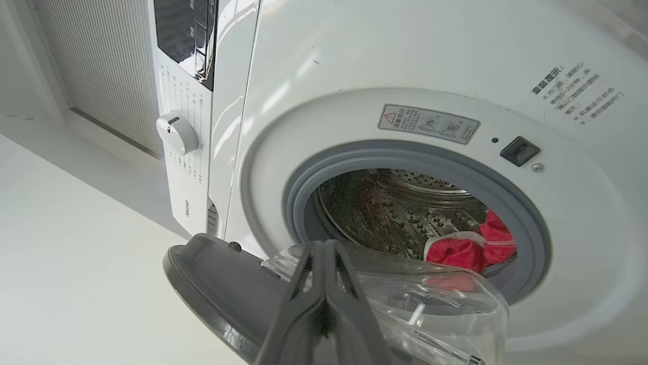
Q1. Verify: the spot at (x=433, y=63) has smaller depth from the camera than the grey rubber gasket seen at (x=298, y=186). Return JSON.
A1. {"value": true}

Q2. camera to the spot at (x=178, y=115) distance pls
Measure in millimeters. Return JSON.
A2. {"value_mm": 382}

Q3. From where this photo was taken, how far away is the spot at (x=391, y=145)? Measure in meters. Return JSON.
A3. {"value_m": 0.312}

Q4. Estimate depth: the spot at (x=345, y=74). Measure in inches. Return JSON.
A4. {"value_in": 10.3}

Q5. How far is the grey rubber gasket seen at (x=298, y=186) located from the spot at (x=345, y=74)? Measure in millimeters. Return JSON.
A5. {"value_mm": 168}

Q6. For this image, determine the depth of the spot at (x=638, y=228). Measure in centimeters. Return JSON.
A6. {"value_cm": 26.4}

